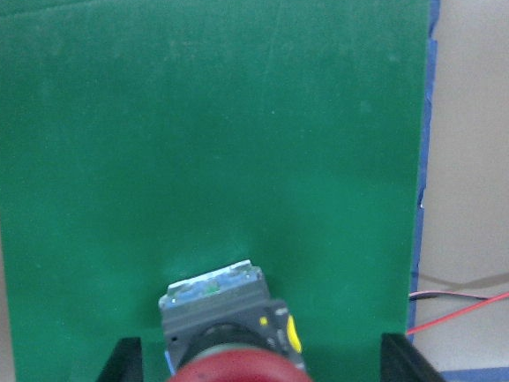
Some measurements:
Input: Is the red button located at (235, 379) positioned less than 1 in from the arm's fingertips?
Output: no
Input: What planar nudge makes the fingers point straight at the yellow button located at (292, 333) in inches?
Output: Approximately 0.4 in to the right and 0.5 in up.
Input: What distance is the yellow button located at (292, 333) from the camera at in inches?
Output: The yellow button located at (292, 333) sits about 5.7 in away.
